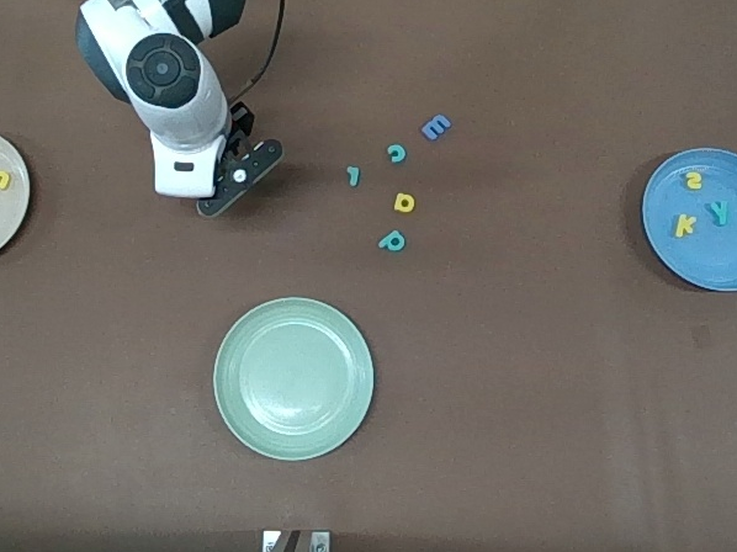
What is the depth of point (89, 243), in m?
1.091
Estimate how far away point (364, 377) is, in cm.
101.9
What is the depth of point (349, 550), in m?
0.961
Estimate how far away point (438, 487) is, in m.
0.991
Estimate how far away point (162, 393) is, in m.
1.023
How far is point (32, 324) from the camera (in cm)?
105.2
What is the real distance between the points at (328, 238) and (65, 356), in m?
0.376
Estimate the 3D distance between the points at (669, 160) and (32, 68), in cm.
91.6
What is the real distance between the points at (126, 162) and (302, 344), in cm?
35.6
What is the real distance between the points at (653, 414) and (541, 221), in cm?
28.0
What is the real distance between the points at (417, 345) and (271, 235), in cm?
24.2
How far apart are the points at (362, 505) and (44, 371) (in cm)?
43.6
